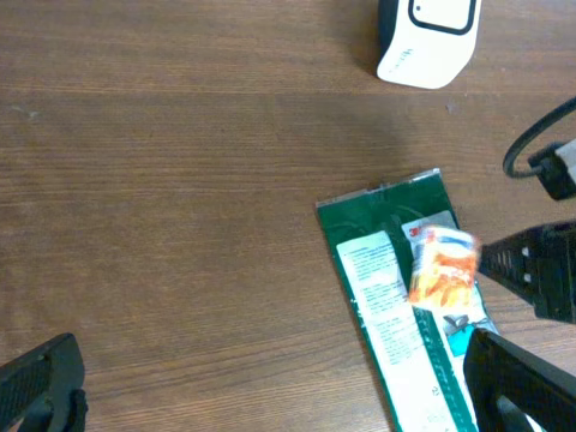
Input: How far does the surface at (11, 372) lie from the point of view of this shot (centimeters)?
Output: ~7 centimeters
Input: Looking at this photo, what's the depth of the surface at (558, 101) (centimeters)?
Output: ~50 centimeters
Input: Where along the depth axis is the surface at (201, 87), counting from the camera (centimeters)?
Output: ~39 centimeters
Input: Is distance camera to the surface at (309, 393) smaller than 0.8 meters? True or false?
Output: True
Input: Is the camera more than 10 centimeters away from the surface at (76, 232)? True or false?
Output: True
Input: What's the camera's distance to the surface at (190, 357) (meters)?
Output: ~0.32 meters
